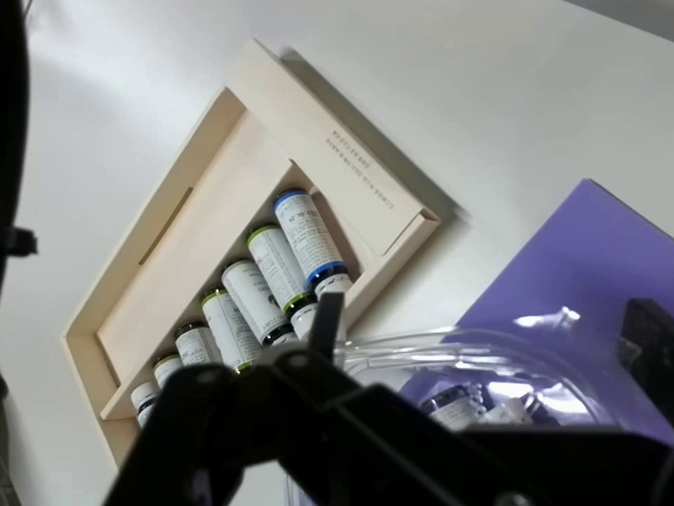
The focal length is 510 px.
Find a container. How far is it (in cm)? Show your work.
Position in the image: (238, 345)
Edges: (214, 337), (245, 319)
Size in the image = sqrt((245 - 214)**2 + (337 - 319)**2) = 36 px
Physical size ~ 2.3 cm
Depth = focal length * physical size / size in the image = 510 * 2.3 / 36 = 32.6 cm
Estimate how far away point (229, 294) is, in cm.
33.5
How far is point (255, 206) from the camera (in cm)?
35.2
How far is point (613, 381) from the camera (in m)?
0.226
